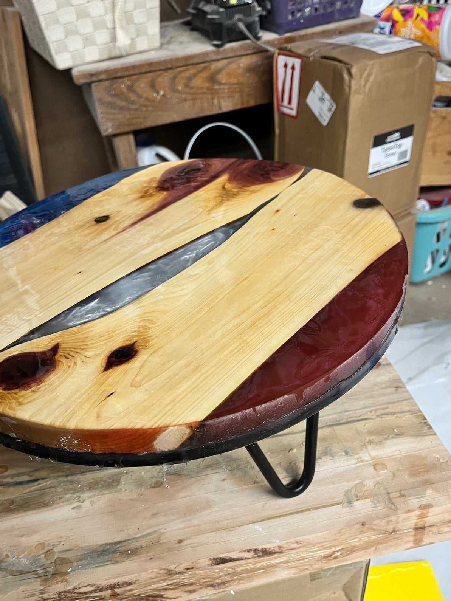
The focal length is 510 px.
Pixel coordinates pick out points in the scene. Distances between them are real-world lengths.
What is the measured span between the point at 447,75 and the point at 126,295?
1316mm

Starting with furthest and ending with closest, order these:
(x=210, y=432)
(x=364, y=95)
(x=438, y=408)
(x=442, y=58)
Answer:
(x=442, y=58) → (x=438, y=408) → (x=364, y=95) → (x=210, y=432)

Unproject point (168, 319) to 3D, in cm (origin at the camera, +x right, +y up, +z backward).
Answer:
(-6, -2, -53)

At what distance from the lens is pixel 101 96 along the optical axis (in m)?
1.16

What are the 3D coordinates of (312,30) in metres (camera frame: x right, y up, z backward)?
(0.22, 0.67, -1.29)

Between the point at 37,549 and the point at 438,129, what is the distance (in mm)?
1451

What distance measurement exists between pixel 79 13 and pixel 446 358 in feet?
4.04

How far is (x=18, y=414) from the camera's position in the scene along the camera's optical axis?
0.44 meters

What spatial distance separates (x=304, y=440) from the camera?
2.48 feet

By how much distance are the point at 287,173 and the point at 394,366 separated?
2.67 feet

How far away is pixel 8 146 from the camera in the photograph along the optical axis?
1.32 metres

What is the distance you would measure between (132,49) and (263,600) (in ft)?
3.77

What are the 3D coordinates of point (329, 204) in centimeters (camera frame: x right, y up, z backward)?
(14, 13, -71)

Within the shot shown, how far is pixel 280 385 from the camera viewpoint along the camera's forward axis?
1.47ft

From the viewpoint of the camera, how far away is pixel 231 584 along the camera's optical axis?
659mm

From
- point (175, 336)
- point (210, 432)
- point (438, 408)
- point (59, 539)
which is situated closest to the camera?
point (210, 432)

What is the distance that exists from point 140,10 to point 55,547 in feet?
3.56

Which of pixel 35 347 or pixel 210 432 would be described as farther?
pixel 35 347

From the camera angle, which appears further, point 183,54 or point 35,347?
point 183,54

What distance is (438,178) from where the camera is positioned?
1.56m

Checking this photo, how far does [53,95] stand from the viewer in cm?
141

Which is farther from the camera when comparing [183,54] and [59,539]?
[183,54]

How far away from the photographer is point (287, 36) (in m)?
1.26
